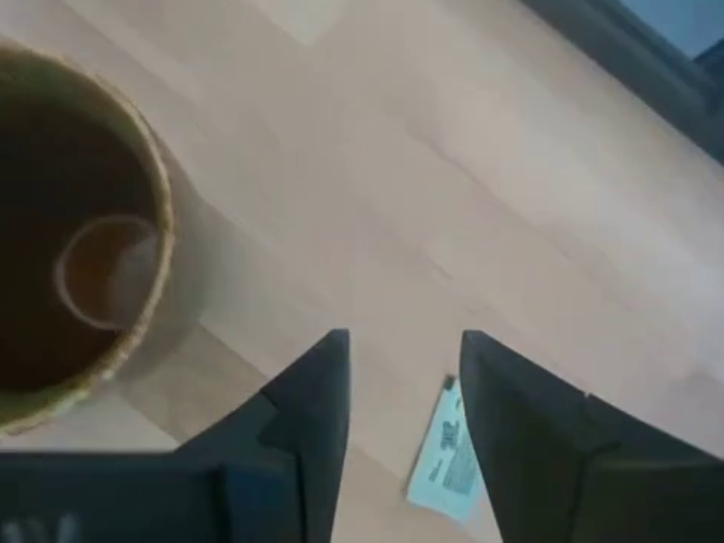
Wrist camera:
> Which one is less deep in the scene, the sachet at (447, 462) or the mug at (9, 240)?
The closer one is the mug.
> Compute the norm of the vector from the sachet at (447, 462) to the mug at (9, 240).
It's about 21.3 centimetres.
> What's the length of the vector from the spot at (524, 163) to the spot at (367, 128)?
Just about 8.4 centimetres.
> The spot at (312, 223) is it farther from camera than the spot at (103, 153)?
Yes
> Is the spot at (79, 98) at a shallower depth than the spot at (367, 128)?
Yes
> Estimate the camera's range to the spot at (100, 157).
I'd say 16.7 centimetres.
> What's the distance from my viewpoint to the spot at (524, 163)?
Depth: 25.6 centimetres.
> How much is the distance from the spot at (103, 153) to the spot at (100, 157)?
Estimated: 0.6 centimetres.
